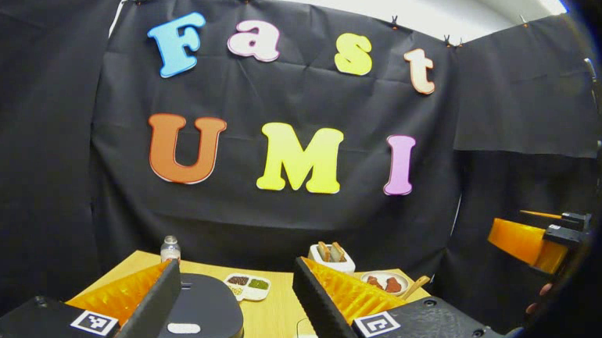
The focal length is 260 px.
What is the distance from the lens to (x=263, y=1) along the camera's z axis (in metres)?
0.90

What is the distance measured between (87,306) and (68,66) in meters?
0.99

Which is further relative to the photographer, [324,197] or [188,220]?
[324,197]

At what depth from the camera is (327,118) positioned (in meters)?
0.98

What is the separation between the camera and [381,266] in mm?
991

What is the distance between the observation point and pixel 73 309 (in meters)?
0.05

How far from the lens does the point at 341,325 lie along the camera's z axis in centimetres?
7.9

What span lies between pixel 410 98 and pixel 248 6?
2.849ft

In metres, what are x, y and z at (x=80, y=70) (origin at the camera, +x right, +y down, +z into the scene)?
(-0.803, -0.423, 0.586)

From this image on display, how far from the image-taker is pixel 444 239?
0.99 m

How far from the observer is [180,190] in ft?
2.85

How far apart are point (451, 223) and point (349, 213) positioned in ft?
1.72

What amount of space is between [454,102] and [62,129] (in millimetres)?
1681

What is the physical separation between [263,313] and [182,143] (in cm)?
73.2

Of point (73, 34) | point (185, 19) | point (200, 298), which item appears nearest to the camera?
point (200, 298)

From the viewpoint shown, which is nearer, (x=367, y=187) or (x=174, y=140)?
(x=174, y=140)

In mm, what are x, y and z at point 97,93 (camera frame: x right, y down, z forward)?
(-806, -350, 714)

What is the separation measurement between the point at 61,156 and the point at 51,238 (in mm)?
366

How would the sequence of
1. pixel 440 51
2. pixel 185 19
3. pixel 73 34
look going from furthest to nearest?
1. pixel 440 51
2. pixel 185 19
3. pixel 73 34

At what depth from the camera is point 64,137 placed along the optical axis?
0.58m

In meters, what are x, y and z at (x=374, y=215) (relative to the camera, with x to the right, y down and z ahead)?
(0.315, 0.220, 1.001)

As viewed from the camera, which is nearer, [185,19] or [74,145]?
[74,145]

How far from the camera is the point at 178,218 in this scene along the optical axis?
2.838 ft
